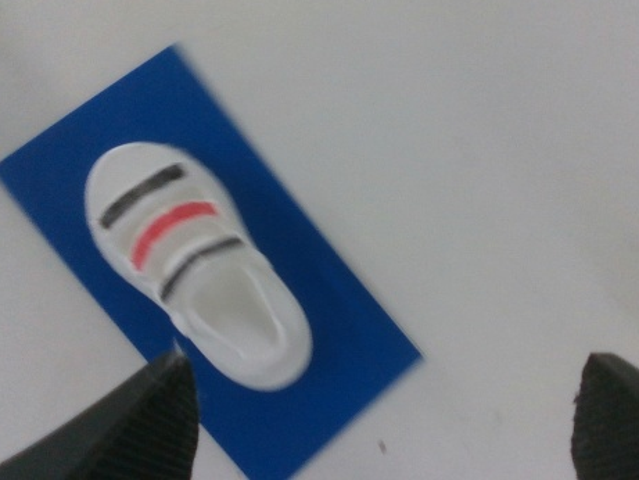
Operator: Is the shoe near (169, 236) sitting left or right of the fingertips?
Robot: left
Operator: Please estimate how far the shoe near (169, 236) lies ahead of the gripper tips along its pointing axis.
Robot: 14.2 centimetres
